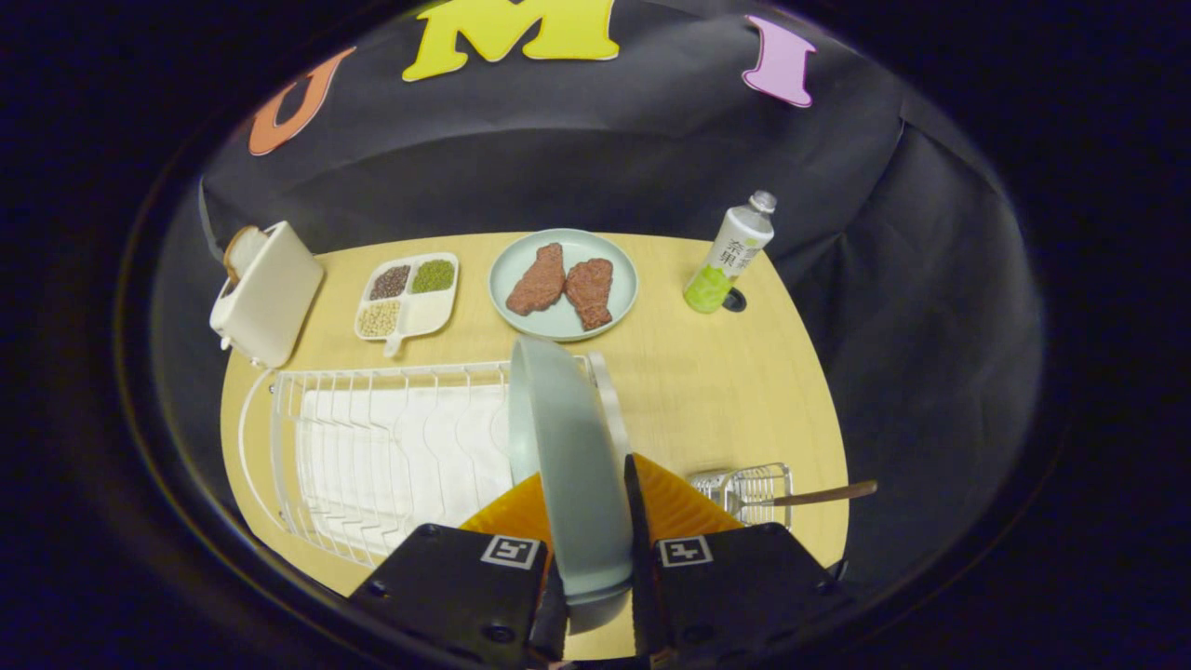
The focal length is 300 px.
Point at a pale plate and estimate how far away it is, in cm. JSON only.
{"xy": [555, 324], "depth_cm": 39.6}
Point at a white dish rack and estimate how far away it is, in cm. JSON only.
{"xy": [391, 435], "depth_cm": 26.8}
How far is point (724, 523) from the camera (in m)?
0.08
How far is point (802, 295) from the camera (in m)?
0.83
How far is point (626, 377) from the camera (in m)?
0.37
